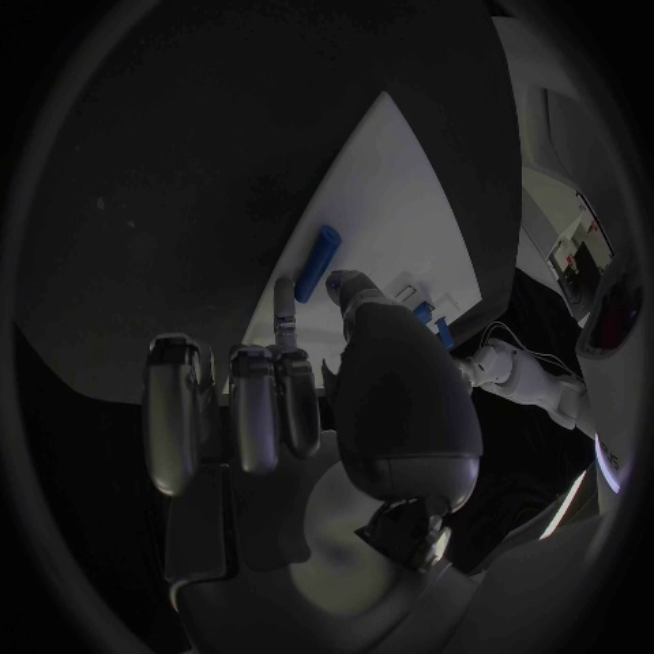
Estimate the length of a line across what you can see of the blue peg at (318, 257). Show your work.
Actual span ≈ 5.2 cm
Opposite edges: (297, 301), (333, 229)
Apparent span = √((333 - 297)² + (301 - 229)²) = 80 px
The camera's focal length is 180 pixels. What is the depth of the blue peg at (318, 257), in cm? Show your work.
Distance from the camera = focal length · actual span / apparent span = 180 · 5.2 / 80 = 11.7 cm
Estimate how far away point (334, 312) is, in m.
0.19
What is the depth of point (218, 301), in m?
0.14
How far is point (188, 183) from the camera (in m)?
0.07
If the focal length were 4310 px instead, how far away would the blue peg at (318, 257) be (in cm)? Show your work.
Distance from the camera = focal length · actual span / apparent span = 4310 · 5.2 / 80 = 280.1 cm
